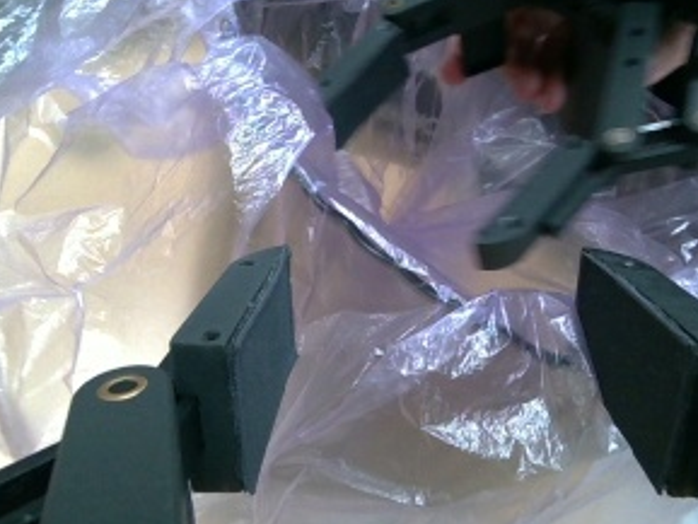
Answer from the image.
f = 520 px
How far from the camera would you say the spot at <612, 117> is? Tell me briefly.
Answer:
Roughly 5.3 in from the viewpoint.
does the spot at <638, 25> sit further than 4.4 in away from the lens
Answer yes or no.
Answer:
yes
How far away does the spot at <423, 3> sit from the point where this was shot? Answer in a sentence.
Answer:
The spot at <423, 3> sits about 6.5 in away.
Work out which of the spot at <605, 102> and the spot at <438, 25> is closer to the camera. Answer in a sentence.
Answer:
The spot at <605, 102> is the nearer one.
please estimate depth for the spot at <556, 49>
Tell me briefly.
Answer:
Estimated at 7.4 in.
